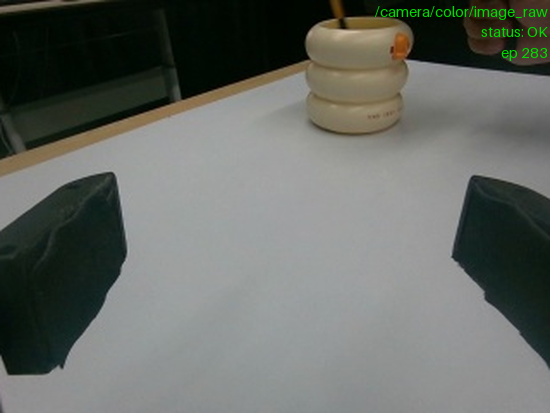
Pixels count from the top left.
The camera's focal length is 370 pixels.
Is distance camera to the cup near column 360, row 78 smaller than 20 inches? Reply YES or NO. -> YES
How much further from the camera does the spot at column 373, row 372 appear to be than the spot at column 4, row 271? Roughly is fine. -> ~5 inches
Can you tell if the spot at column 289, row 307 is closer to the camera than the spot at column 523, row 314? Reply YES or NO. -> NO
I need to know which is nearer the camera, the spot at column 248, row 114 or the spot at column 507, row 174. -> The spot at column 507, row 174
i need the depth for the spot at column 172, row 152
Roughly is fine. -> ~15 inches
